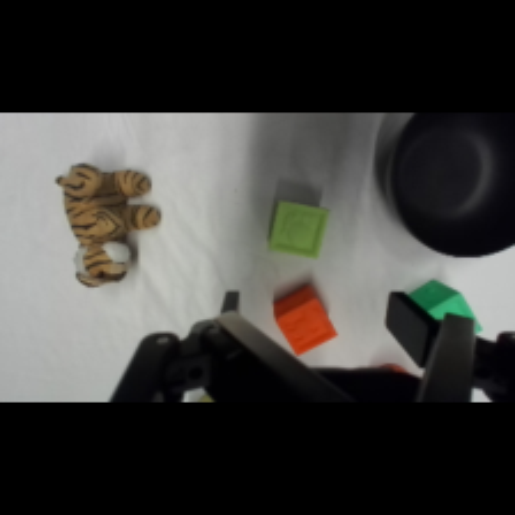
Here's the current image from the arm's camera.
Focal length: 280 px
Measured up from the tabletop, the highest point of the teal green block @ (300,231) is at 0.052 meters.
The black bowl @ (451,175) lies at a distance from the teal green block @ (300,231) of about 0.205 meters.
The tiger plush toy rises 0.070 meters from the tabletop.
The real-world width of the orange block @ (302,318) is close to 0.051 meters.
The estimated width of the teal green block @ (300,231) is 0.055 meters.
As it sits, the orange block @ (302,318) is 0.053 meters tall.
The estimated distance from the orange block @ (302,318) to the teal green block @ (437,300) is 0.159 meters.
